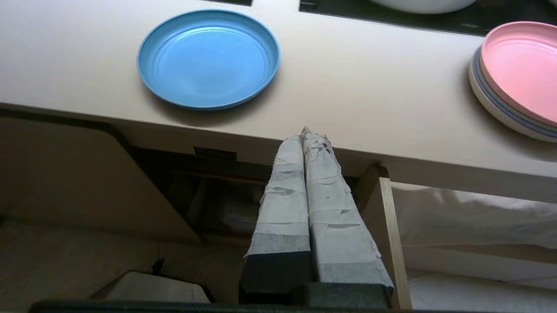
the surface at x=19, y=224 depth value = 125.4 centimetres
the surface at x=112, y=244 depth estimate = 125.2 centimetres
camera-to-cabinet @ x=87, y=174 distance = 54.2 centimetres
